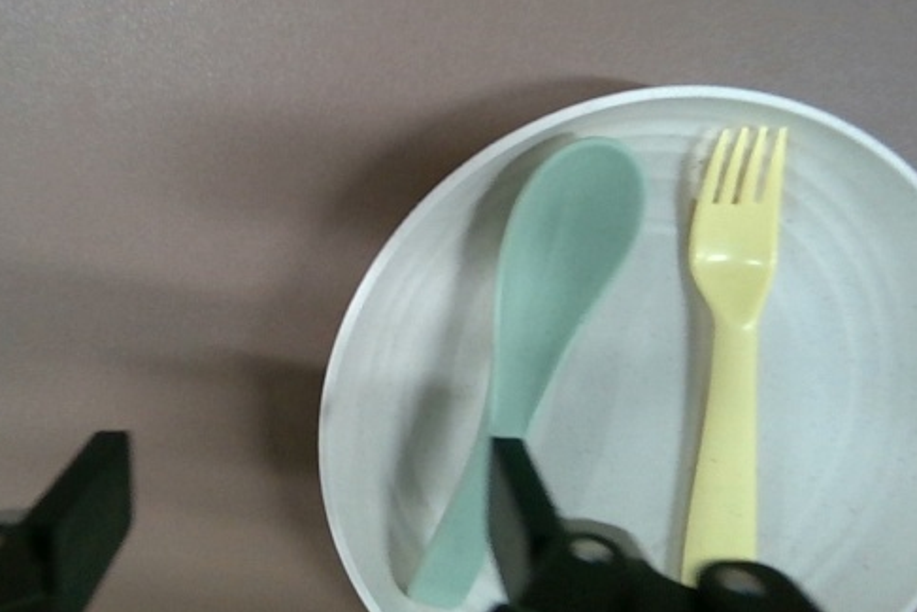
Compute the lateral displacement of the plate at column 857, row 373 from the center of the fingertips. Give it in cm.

right by 17.3 centimeters

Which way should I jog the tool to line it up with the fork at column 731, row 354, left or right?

right

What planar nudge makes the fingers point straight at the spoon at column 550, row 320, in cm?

right by 6.7 centimeters, up by 2.6 centimeters

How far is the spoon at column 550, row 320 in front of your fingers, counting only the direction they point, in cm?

approximately 5.1 centimeters

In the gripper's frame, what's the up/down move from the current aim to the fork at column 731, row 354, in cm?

up by 1.3 centimeters

